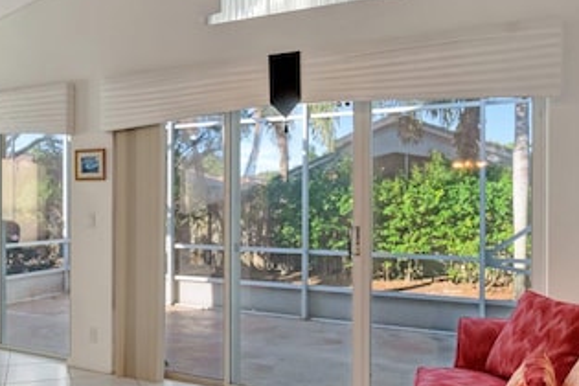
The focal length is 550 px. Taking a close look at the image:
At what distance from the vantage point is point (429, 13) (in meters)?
3.29

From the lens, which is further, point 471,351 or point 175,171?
point 175,171

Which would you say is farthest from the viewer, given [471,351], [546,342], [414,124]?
[414,124]

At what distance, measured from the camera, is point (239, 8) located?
3.84 m

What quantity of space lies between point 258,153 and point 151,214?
2.98ft

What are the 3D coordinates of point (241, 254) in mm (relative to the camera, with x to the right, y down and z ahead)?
(-358, 446, 3956)

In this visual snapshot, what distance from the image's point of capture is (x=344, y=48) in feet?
11.2

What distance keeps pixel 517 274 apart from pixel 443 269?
38 cm

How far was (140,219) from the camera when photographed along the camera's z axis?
4.03 meters

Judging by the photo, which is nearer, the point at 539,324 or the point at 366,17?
the point at 539,324

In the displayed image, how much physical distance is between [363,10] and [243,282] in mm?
1948

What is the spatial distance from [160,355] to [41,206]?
74.4 inches

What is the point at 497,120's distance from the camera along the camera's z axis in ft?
11.1

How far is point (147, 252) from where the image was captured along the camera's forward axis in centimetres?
400

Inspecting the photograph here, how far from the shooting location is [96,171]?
13.5ft

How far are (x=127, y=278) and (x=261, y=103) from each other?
1.67 m

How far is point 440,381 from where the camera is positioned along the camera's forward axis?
8.66 ft

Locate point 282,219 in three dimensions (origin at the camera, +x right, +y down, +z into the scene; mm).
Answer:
(-69, 189, 3859)

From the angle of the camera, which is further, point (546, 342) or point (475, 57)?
point (475, 57)

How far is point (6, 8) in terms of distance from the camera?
4345mm

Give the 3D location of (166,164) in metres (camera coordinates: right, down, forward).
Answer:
(-0.93, -0.21, 4.06)

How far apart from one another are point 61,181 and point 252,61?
220cm

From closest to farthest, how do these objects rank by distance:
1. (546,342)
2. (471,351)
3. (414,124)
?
(546,342)
(471,351)
(414,124)
